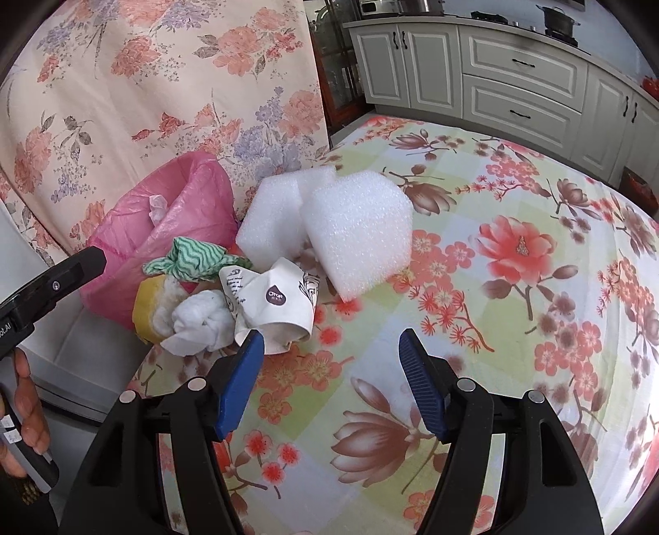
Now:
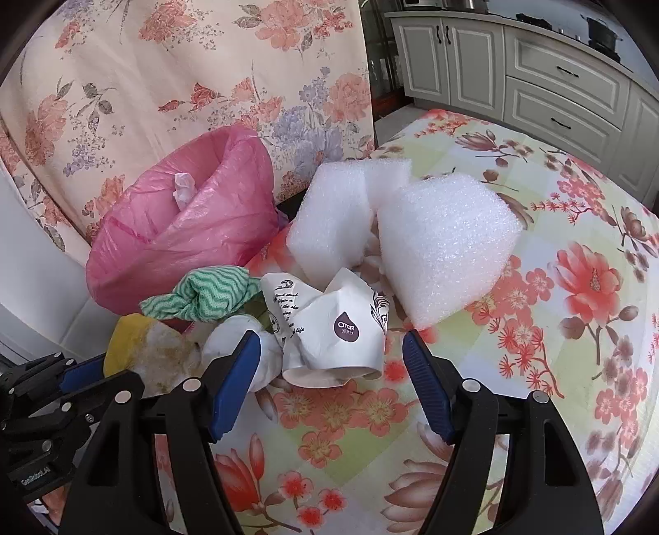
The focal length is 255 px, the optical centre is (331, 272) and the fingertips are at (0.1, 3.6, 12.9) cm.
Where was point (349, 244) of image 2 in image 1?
[286, 238]
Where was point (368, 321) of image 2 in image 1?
[296, 293]
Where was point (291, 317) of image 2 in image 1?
[237, 292]
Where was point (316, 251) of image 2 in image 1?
[258, 245]
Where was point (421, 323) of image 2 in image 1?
[344, 294]
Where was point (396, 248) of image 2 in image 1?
[312, 235]
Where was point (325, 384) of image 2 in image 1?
[273, 351]
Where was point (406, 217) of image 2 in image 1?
[313, 210]
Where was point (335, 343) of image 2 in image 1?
[267, 307]
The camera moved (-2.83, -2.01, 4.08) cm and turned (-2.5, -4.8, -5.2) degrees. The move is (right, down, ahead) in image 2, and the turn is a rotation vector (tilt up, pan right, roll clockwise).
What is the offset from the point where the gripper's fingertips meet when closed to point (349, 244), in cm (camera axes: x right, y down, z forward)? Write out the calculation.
Match in image 1: (286, 238)
Lens distortion: small
Corrected for the turn = (286, 238) rotated by (2.5, 4.8, 5.2) degrees = (311, 224)
Disparity in x = 311 - 349 = -38 px
Pixels from centre = 311 - 331 = -20 px
Depth = (focal length * move right - pixels from centre * move ahead) / disparity = (255 * (-2.83) - (-20) * 4.08) / (-38) = (-721.65 - (-81.6)) / (-38) = -640.05 / (-38) = 16.8 cm
Right of the camera = (x - centre x) * depth / focal length = (349 - 331) * 16.8 / 255 = 1.2 cm
Down from the camera = (y - centre y) * depth / focal length = (244 - 272) * 16.8 / 255 = -1.8 cm
From the fingertips = (right, down, depth) - fingertips = (1.2, -1.8, 16.8) - (0.1, 3.6, 12.9) = (1.1, -5.4, 3.9) cm
Would the fingertips close on that exact spot? no
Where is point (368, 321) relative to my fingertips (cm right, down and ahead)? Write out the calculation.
Match in image 1: (296, 293)
Lens distortion: small
Corrected for the turn = (296, 293) rotated by (2.5, 4.8, 5.2) degrees = (316, 279)
Disparity in x = 316 - 368 = -52 px
Pixels from centre = 316 - 331 = -15 px
Depth = (focal length * move right - pixels from centre * move ahead) / disparity = (255 * (-2.83) - (-15) * 4.08) / (-52) = (-721.65 - (-61.2)) / (-52) = -660.45 / (-52) = 12.7 cm
Right of the camera = (x - centre x) * depth / focal length = (368 - 331) * 12.7 / 255 = 1.8 cm
Down from the camera = (y - centre y) * depth / focal length = (321 - 272) * 12.7 / 255 = 2.4 cm
From the fingertips = (right, down, depth) - fingertips = (1.8, 2.4, 12.7) - (0.1, 3.6, 12.9) = (1.7, -1.2, -0.2) cm
Would the fingertips close on that exact spot? maybe
